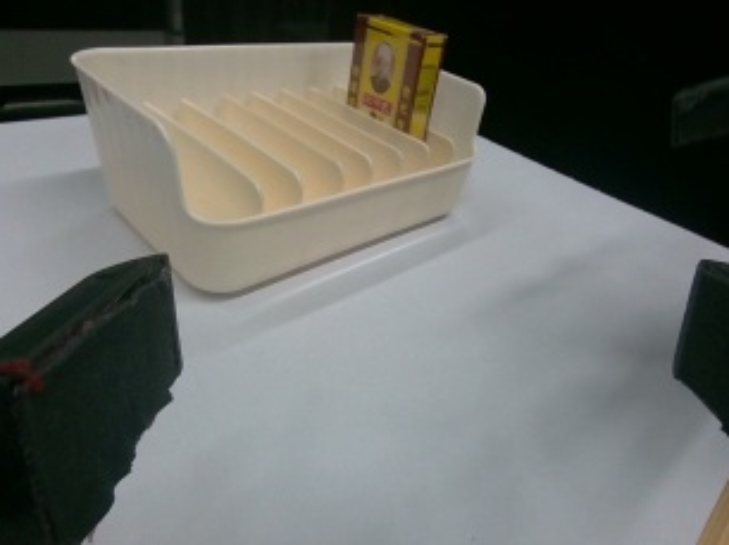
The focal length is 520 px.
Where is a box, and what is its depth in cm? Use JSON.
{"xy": [394, 74], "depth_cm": 33.9}
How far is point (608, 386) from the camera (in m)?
0.27
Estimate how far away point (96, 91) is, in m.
0.26
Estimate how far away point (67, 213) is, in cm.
31.5
